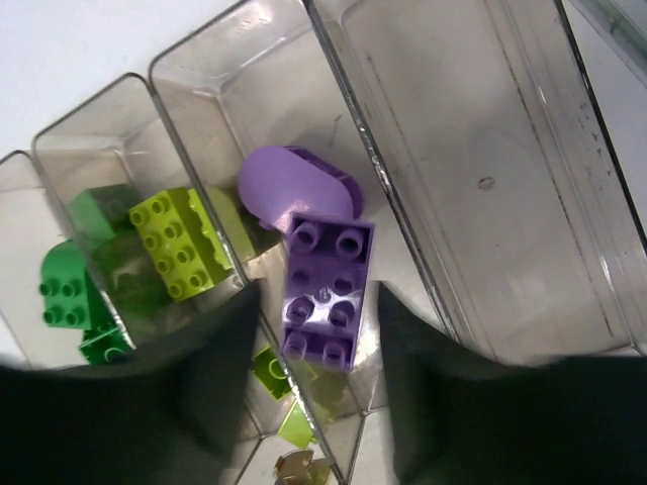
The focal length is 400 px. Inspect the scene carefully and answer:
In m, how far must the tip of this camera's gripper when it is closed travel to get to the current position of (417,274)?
0.09

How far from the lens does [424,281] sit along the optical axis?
0.552 feet

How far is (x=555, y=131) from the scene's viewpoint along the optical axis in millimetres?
193

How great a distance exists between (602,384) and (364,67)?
20.3 cm

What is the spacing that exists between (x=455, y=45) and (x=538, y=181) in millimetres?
79

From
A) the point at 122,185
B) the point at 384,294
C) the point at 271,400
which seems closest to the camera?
the point at 384,294

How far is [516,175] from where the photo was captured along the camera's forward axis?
7.95 inches

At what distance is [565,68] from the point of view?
18.6 centimetres

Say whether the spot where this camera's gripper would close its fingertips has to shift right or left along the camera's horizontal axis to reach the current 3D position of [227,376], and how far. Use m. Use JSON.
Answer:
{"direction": "left", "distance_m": 0.021}

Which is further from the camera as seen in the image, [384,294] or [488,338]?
[488,338]

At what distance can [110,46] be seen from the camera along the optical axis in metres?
0.24

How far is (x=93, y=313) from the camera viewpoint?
21.8 centimetres

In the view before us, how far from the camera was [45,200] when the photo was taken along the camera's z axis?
10.92 inches

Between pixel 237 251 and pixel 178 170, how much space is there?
0.298 ft

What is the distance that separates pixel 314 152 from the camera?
0.735ft

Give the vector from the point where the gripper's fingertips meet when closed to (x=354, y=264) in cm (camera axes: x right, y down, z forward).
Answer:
(1.4, -0.9, 0.3)

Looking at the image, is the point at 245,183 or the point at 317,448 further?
the point at 317,448

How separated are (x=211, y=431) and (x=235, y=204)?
0.432 feet

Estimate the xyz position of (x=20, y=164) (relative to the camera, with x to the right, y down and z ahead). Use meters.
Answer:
(-0.166, -0.041, 0.210)

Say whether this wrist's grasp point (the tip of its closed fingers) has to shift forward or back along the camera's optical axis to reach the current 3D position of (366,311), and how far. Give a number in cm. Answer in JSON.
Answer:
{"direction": "forward", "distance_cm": 9.0}

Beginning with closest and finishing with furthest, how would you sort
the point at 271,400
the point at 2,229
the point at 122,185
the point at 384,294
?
1. the point at 384,294
2. the point at 122,185
3. the point at 271,400
4. the point at 2,229

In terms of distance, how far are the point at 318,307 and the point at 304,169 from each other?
2.78 inches

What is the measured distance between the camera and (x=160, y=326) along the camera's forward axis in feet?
0.76

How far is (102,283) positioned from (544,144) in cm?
23.7

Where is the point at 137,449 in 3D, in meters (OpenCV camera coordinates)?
(-0.030, 0.032, 0.061)

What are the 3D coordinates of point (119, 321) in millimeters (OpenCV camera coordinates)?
(-112, 43, 209)
